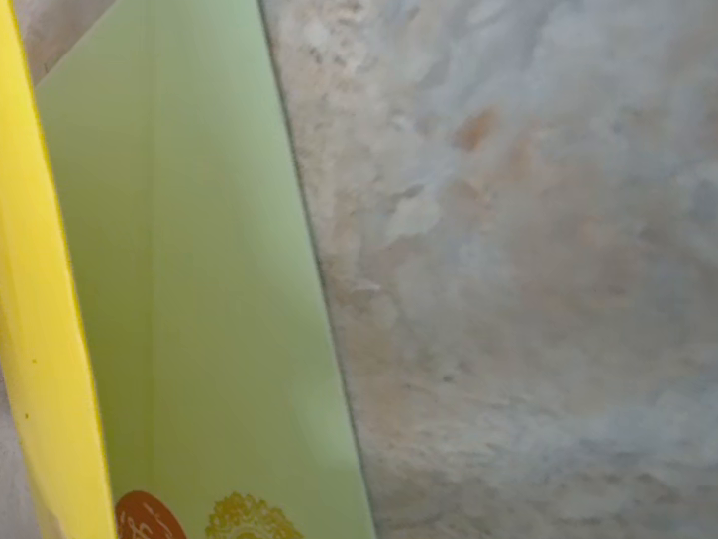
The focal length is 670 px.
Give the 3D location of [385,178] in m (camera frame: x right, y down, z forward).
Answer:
(0.002, -0.012, 0.113)

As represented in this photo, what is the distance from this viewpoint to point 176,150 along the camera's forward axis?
5.31 inches

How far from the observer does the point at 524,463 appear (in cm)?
10.4

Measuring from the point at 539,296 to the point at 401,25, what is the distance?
1.61 inches

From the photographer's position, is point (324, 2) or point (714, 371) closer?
point (714, 371)

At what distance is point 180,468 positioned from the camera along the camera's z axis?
0.456 feet

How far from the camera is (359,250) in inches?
4.53

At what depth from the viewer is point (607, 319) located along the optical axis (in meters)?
0.099

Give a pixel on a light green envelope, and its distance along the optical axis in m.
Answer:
(208, 261), 0.132 m

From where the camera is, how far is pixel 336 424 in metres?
0.118

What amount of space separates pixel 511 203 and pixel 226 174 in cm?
5.0

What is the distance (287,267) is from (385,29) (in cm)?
3.7

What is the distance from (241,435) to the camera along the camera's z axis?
130 millimetres

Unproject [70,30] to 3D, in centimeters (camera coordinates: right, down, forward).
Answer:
(-6.6, -5.3, 15.1)

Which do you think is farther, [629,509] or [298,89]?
[298,89]

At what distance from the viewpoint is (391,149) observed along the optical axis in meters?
0.112

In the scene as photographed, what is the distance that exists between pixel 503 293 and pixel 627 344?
0.049ft
